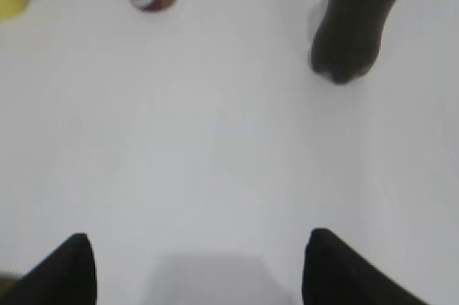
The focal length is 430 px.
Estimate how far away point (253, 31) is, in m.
0.447
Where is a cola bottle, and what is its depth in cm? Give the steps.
Pixel: (346, 45)
Edge pixels: (327, 11), (381, 33)
Span in pixels = √((381 − 327)² + (33 − 11)²) = 58 px
Actual span ≈ 4.9 cm
Distance = focal length × actual span ÷ span in pixels = 430 × 4.9 ÷ 58 = 36.3 cm
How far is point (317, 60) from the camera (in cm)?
40.3
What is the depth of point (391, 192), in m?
0.349
